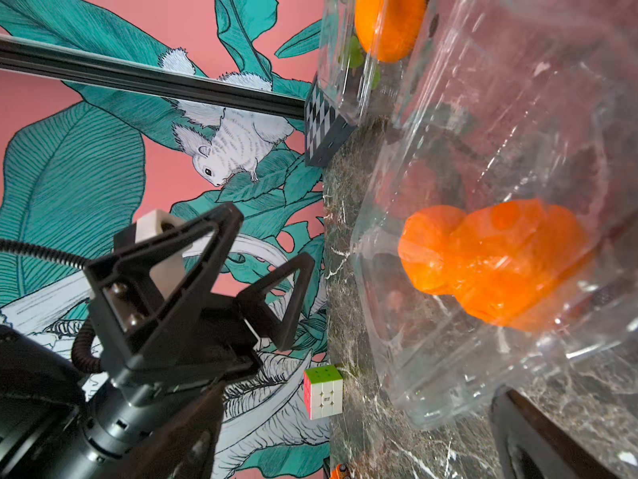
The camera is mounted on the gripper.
The orange at (395, 37) or the container at (568, 118): which one is nearer the fingertips? Answer in a sentence.
=> The container is nearest.
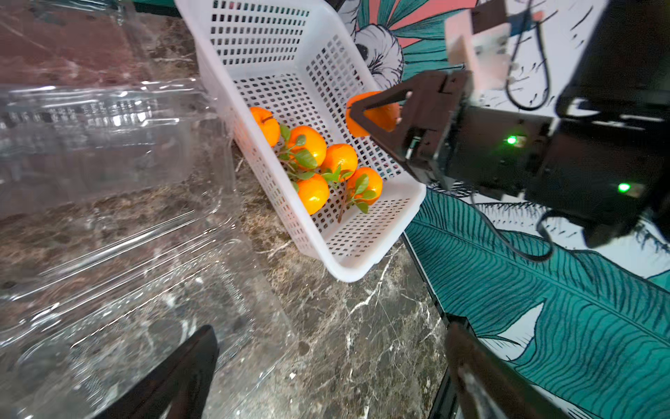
The orange at (312, 188) or the container at (280, 60): which one is nearer the fingertips? Answer in a sentence.
=> The orange is nearest.
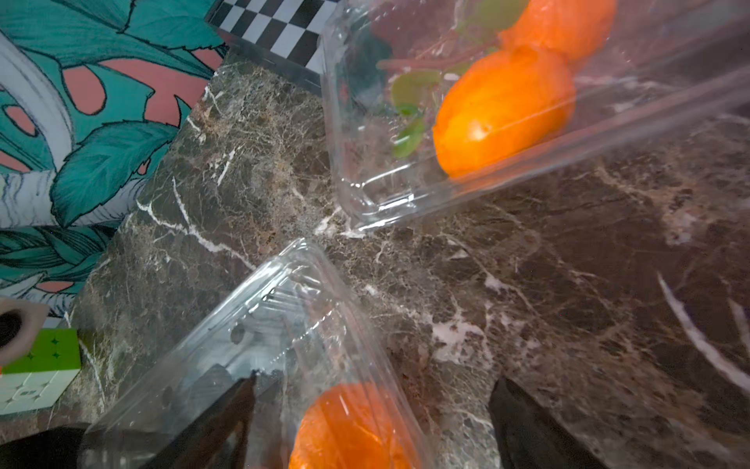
The orange at (509, 103) or the container at (668, 72): which one is nearer the fingertips? Answer in a sentence.
=> The orange is nearest.
